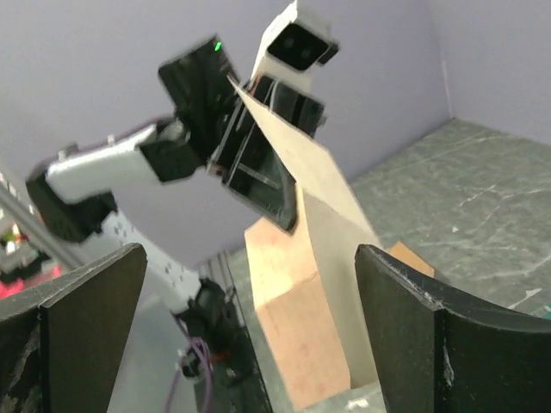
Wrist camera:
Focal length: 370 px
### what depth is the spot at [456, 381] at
0.075 m

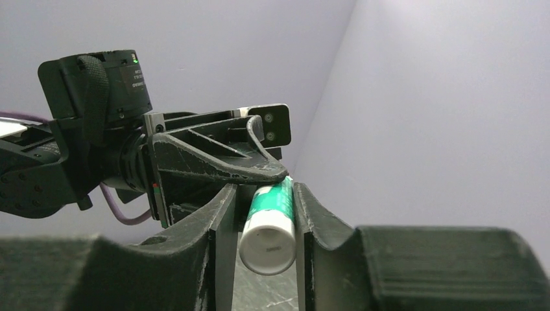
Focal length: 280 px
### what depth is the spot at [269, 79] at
0.770 m

